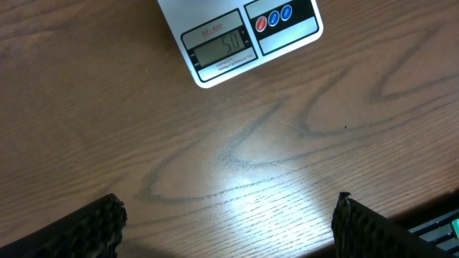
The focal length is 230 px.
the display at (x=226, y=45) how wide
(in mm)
Approx. 20 millimetres
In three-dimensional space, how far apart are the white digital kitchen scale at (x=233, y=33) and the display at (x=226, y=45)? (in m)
Approx. 0.014 metres
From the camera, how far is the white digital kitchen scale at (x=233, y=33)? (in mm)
Approx. 246 millimetres
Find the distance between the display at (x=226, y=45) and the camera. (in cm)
Approx. 24.9 centimetres
